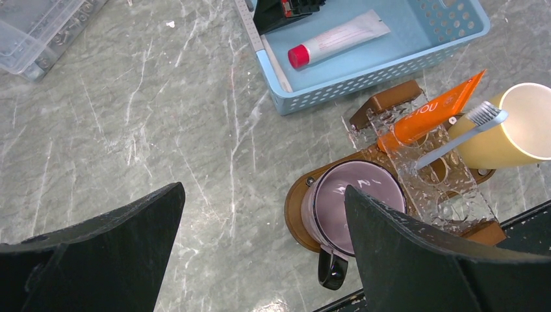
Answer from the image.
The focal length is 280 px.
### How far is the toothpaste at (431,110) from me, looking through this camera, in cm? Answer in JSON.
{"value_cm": 25.6}

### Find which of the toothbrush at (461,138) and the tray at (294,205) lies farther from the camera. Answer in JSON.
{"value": "tray"}

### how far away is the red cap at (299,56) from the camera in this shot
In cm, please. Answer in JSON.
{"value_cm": 38.1}

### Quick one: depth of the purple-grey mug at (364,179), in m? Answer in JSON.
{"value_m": 0.293}

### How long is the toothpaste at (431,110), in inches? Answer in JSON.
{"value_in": 4.2}

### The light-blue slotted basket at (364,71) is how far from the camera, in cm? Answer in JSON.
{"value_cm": 32.3}

